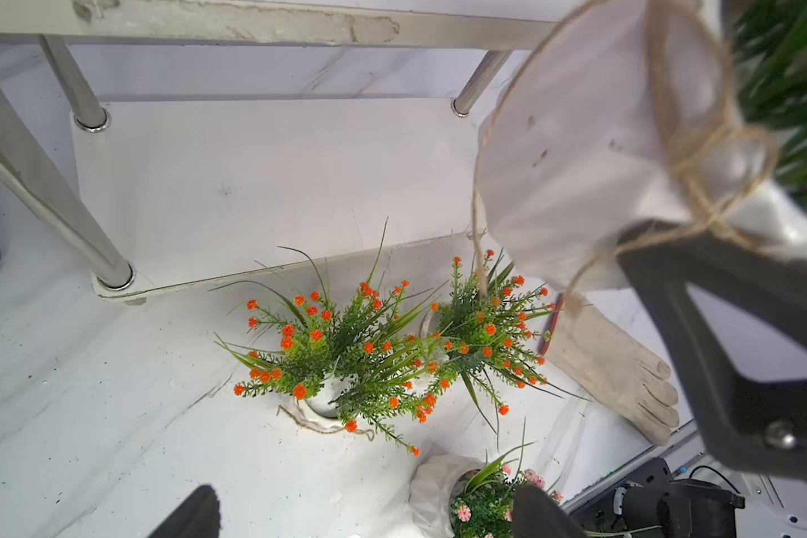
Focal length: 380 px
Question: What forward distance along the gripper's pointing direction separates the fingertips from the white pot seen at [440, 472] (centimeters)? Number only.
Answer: 21.8

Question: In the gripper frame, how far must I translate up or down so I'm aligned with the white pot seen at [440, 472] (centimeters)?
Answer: down 25.5

